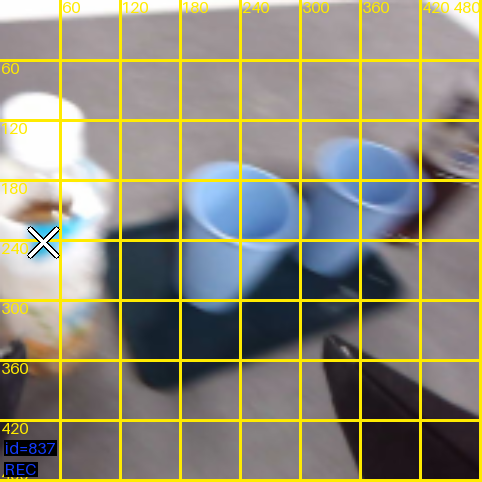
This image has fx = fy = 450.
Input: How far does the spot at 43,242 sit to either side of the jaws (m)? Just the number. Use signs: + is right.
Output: -0.064
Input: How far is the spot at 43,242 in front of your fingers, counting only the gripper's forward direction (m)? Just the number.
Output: 0.096
